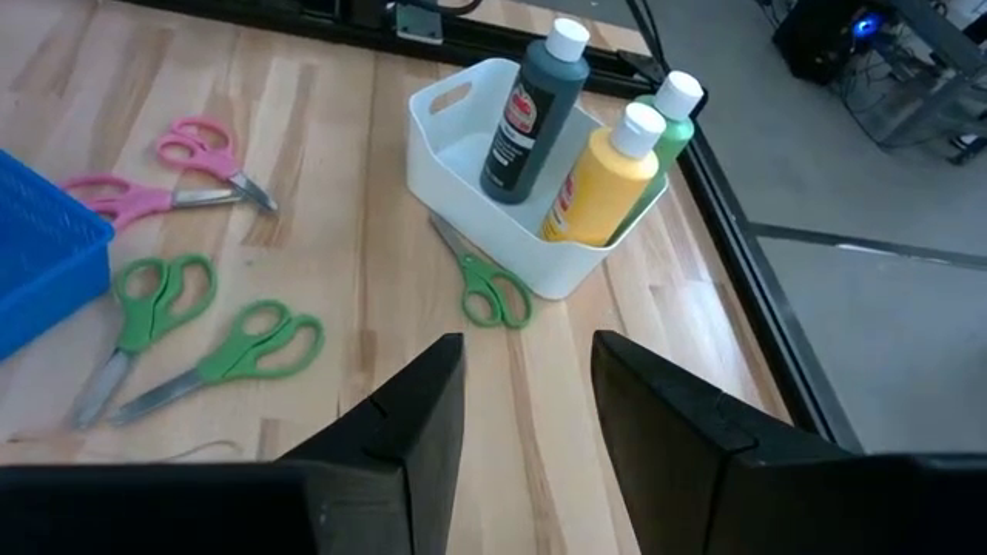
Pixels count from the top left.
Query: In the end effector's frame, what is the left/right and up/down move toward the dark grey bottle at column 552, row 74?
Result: 34 mm right / 66 mm up
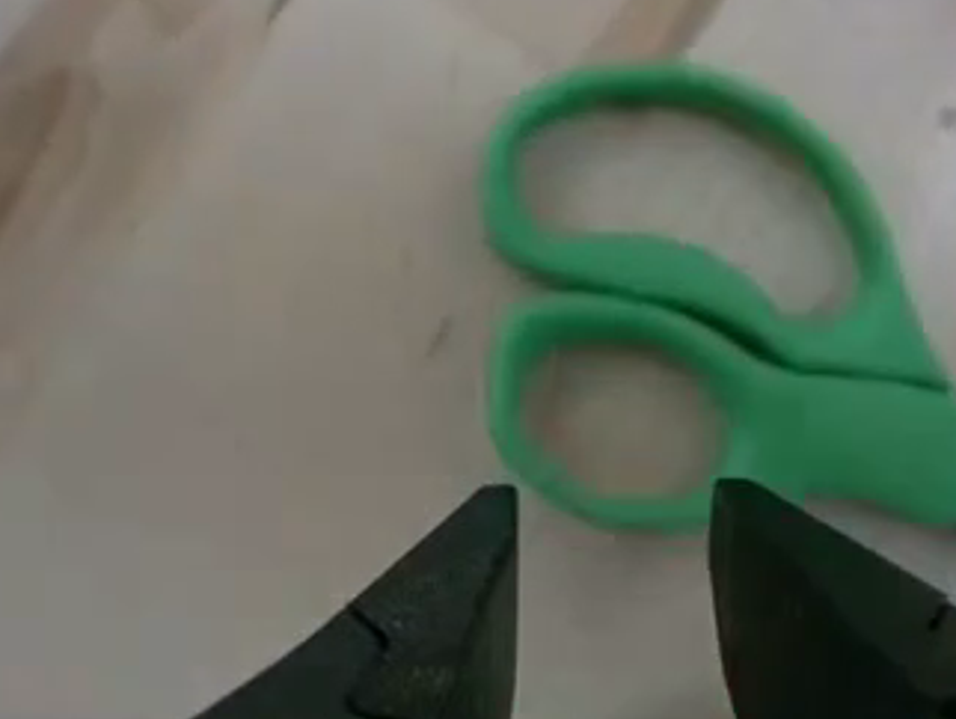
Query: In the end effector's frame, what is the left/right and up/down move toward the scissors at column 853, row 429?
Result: 32 mm right / 4 mm up
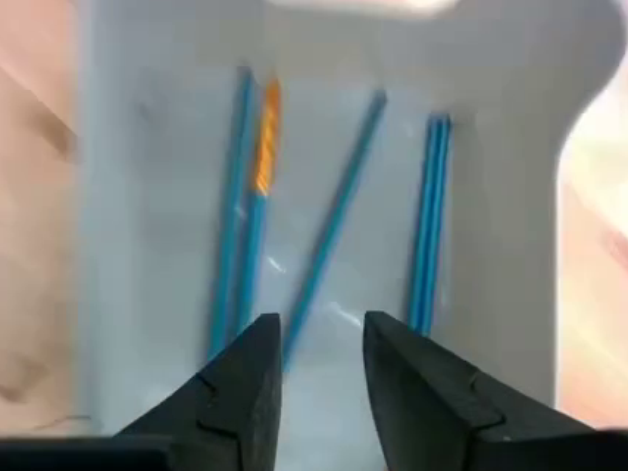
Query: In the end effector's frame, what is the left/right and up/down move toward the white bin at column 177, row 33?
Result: 51 mm left / 73 mm up
